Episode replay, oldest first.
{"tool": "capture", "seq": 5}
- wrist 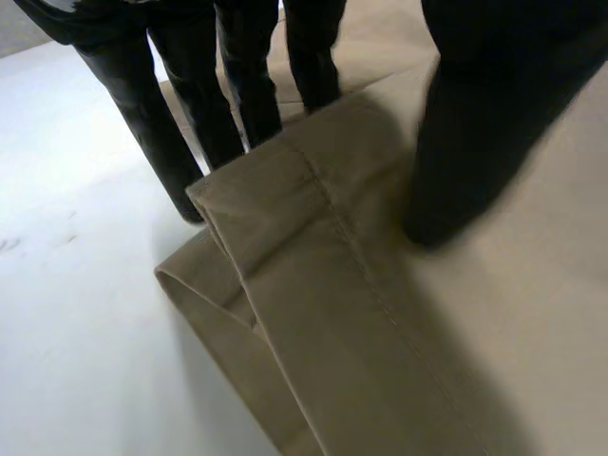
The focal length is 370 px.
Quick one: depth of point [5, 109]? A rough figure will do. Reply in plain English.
483 millimetres.

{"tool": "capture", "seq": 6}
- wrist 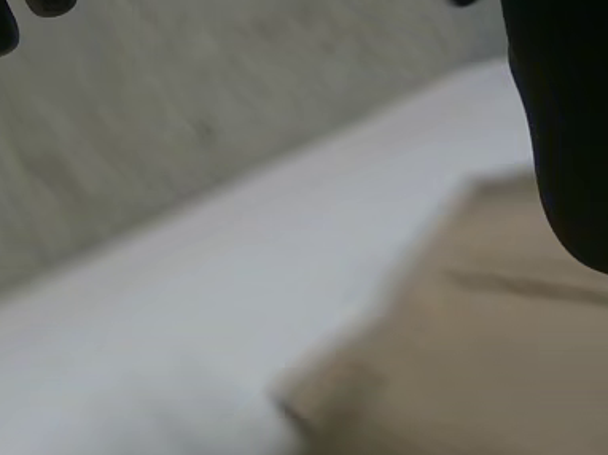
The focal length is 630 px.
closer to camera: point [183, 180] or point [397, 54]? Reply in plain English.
Point [183, 180] is nearer the lens.

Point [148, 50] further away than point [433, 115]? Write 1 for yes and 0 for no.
0

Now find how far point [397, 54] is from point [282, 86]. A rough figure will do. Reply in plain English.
The distance is about 190 millimetres.

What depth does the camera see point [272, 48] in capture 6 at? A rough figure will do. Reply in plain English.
Approximately 742 millimetres.

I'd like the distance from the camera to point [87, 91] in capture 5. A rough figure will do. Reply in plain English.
The camera is 480 millimetres from point [87, 91] in capture 5.

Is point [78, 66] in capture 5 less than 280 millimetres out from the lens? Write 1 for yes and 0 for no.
0

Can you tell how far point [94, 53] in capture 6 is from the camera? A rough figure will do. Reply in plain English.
It's roughly 622 millimetres from the lens.

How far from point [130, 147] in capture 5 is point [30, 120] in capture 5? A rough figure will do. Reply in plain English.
It's about 173 millimetres.

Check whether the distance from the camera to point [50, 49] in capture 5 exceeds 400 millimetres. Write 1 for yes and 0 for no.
1

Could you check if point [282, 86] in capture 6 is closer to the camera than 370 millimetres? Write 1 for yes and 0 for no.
0

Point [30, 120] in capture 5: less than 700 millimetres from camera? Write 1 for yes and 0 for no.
1

